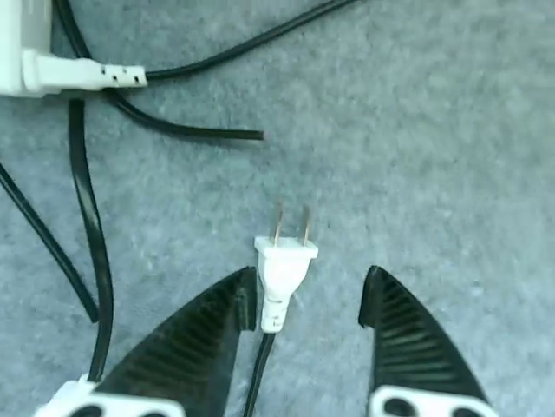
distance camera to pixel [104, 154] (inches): 6.3
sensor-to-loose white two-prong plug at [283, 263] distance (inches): 5.7
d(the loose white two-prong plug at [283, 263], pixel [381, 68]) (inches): 3.4
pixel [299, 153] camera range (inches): 6.2
